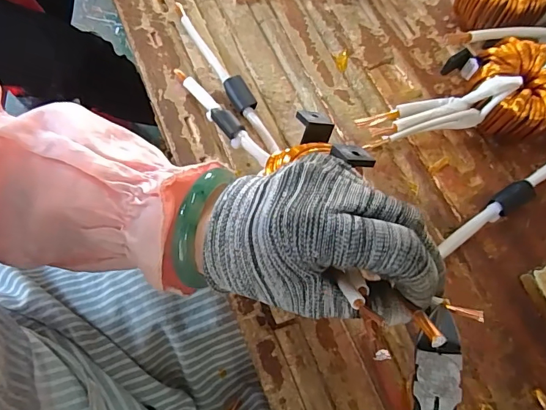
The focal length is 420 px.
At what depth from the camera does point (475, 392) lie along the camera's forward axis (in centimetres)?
26.5

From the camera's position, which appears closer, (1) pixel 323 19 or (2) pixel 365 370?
(2) pixel 365 370

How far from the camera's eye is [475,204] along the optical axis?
317 millimetres

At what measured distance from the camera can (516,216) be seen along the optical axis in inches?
12.44

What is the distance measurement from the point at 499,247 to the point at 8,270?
16.32 inches

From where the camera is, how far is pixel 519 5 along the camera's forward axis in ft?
1.13

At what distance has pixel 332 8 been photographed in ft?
1.32

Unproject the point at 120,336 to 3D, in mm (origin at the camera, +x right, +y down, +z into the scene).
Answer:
(-137, 119, 382)

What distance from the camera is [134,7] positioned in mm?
399

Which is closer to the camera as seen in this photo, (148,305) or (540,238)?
(540,238)

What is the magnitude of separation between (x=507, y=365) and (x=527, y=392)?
0.02 m

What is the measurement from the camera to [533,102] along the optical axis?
30.4 cm

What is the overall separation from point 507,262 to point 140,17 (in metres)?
0.37

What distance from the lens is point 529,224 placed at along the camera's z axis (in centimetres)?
31.1

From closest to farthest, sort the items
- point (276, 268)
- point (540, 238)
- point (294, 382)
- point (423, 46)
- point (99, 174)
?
point (276, 268) < point (99, 174) < point (294, 382) < point (540, 238) < point (423, 46)

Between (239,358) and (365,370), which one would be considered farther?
(239,358)

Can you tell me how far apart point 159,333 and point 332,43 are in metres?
0.30

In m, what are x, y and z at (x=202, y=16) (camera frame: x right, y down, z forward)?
(-0.067, -0.178, 0.399)

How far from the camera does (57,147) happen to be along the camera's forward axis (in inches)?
9.34

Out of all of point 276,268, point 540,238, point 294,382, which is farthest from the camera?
point 540,238

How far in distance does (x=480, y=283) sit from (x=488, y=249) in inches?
1.01

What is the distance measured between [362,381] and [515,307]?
11.7 cm

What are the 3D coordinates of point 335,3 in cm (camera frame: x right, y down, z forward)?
(5.9, -19.2, 40.5)
